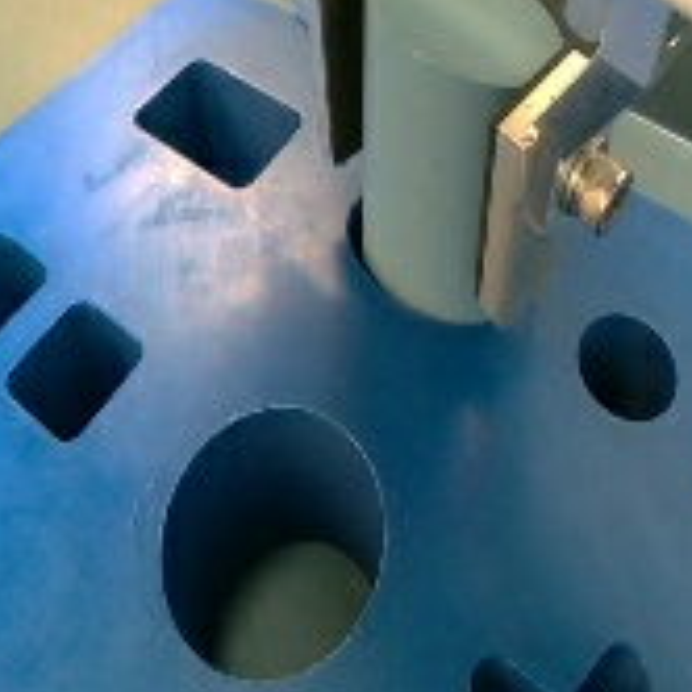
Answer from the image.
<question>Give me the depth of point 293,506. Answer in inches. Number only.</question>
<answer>6.5</answer>
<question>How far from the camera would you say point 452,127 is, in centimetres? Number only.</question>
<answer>11.5</answer>
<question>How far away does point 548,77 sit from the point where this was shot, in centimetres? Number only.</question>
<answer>10.8</answer>
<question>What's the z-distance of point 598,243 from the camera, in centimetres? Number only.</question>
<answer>16.2</answer>
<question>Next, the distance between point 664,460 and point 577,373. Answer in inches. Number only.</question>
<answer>0.9</answer>
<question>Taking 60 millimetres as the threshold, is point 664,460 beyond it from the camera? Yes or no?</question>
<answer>yes</answer>
